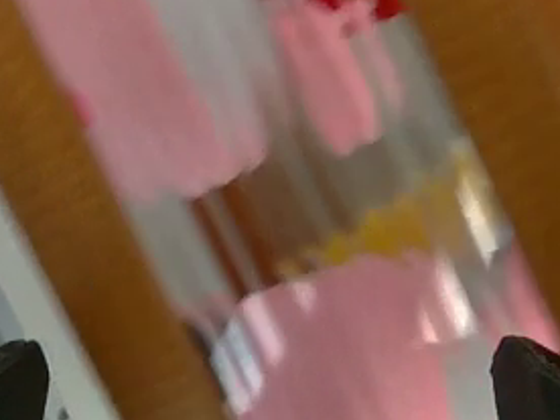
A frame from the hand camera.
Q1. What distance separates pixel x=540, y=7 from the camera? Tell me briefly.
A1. 14.3 cm or so.

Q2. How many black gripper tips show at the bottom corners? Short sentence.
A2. There are two black gripper tips.

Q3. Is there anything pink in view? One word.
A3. Yes

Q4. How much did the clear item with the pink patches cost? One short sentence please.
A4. I can't tell its cost from the photo.

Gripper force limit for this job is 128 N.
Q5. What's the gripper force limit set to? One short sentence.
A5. The gripper force limit is 128 N.

